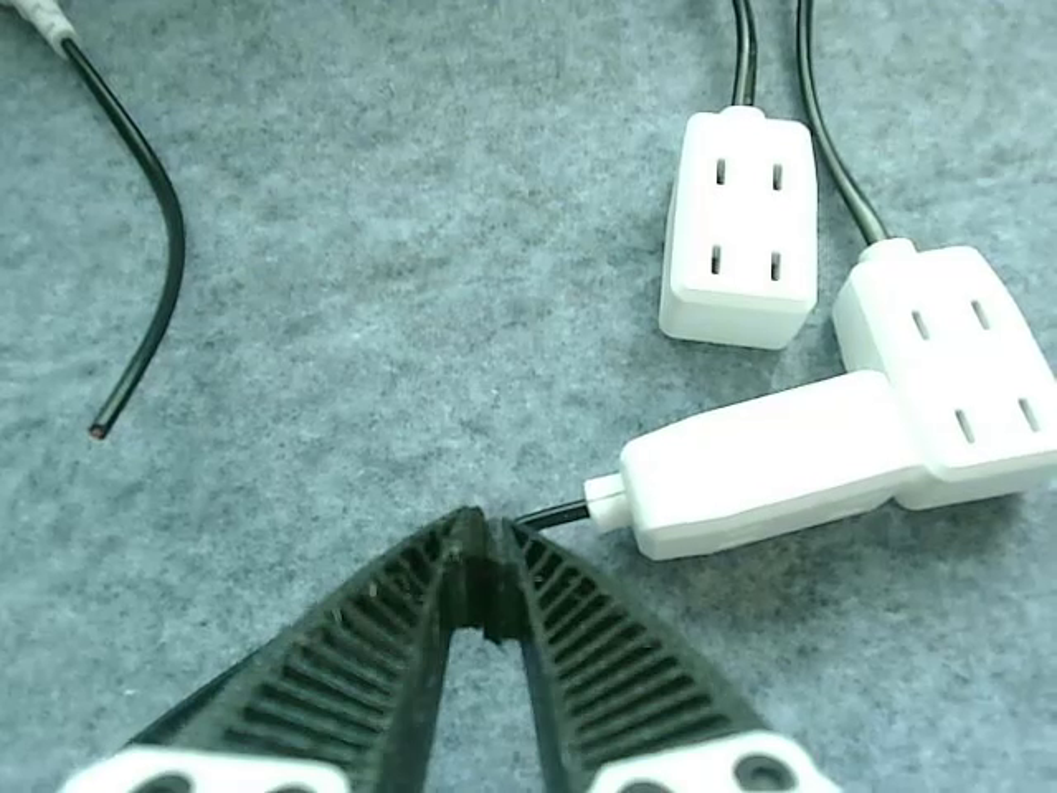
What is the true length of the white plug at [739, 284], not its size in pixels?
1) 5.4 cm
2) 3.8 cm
1) 5.4 cm
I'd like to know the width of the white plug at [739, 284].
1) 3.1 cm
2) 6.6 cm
1) 3.1 cm
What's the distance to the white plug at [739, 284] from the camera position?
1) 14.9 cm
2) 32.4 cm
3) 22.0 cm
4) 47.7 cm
1) 14.9 cm
